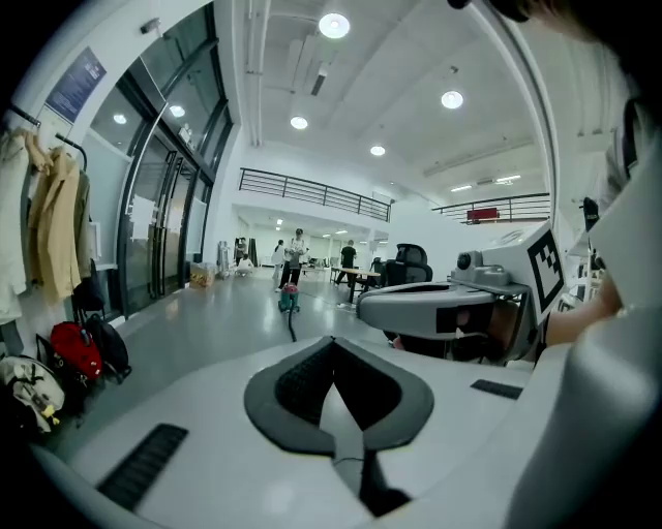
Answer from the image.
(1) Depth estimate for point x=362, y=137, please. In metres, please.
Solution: 5.09
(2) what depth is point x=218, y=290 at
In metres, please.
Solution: 2.97
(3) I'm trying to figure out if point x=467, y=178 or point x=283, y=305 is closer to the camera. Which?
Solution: point x=283, y=305
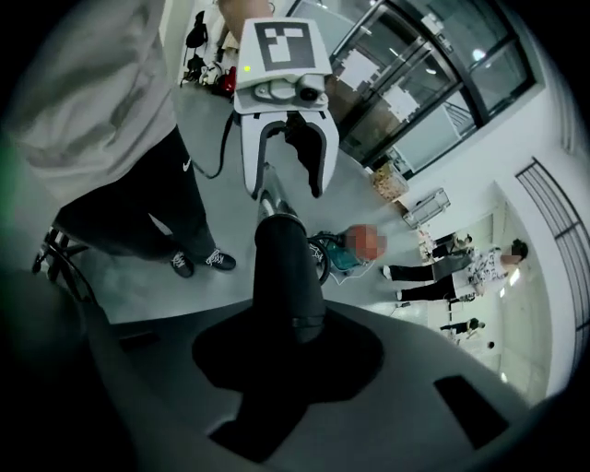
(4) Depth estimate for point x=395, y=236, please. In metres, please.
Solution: 2.10
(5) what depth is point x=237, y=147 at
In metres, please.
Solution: 1.25
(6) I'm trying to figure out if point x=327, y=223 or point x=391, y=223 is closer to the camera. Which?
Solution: point x=327, y=223
